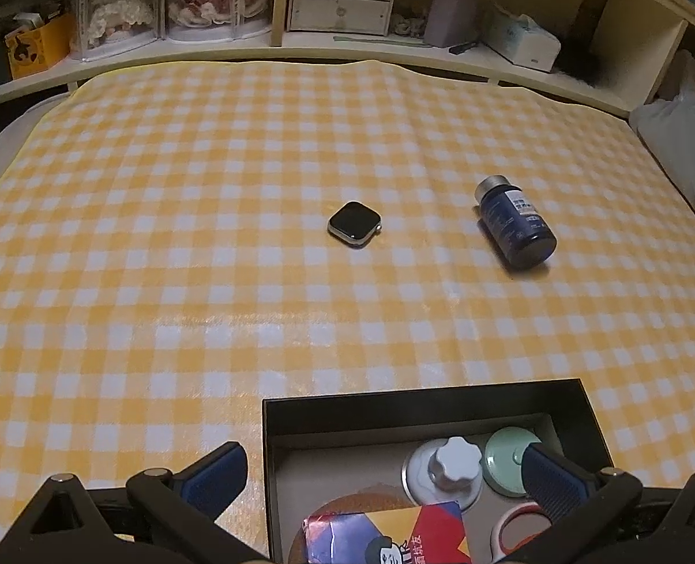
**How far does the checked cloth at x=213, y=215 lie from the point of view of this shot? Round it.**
38 centimetres

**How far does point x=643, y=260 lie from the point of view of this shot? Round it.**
43 centimetres

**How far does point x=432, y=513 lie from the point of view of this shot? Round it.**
21 centimetres

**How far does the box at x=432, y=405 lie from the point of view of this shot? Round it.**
24 centimetres

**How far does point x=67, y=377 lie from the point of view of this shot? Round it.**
26 centimetres

